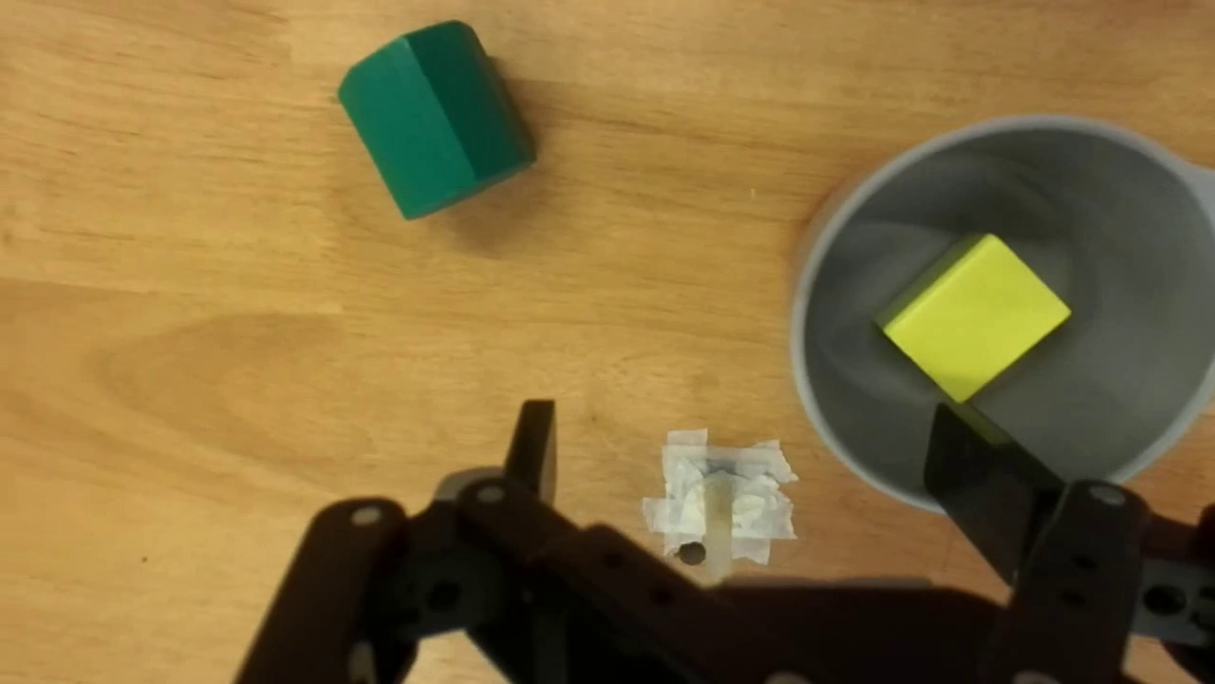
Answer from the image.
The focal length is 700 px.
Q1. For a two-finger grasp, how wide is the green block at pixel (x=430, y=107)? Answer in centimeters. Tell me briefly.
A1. 3.8 cm

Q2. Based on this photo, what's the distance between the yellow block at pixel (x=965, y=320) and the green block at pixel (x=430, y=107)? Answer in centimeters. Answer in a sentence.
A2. I get 14.4 cm.

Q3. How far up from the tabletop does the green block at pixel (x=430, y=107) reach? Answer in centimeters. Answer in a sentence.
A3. It's 3.9 cm tall.

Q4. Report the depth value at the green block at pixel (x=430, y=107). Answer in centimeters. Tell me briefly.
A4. Depth: 16.9 cm.

